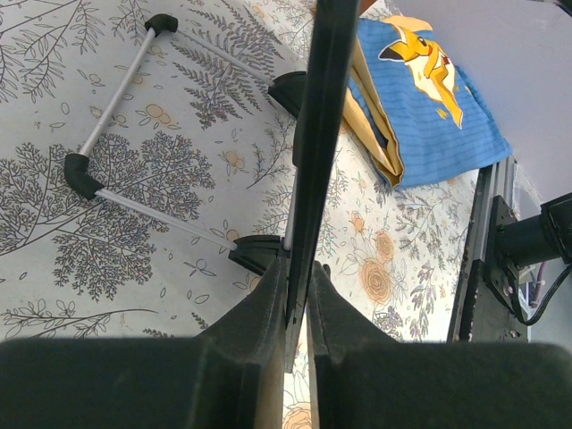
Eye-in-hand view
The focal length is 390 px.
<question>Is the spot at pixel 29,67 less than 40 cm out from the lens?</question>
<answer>Yep.</answer>
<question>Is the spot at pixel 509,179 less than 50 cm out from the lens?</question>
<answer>Nope.</answer>
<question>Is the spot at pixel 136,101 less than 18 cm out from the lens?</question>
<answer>Nope.</answer>
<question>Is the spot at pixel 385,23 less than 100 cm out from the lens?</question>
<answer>Yep.</answer>
